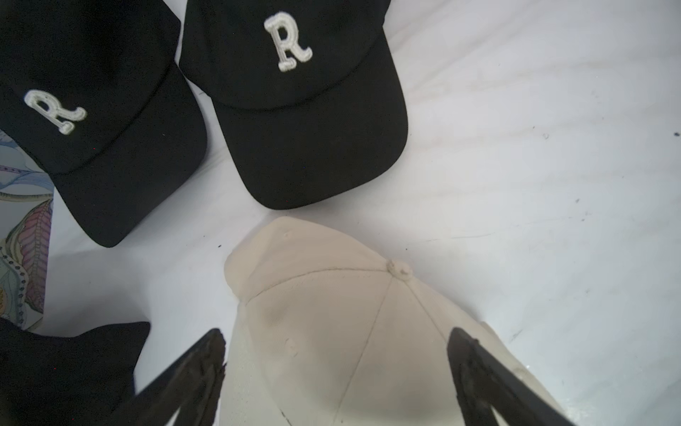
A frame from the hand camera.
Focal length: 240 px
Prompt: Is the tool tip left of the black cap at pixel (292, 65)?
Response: nope

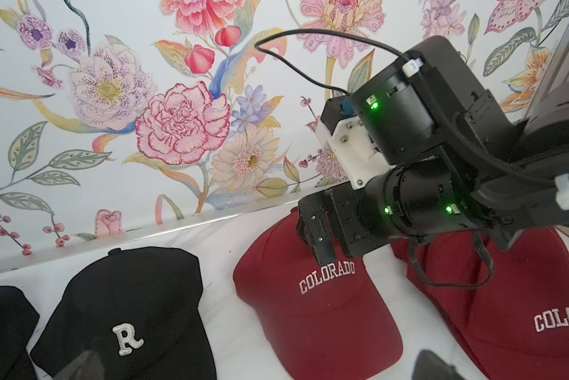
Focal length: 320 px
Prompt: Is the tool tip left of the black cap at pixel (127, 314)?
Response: nope

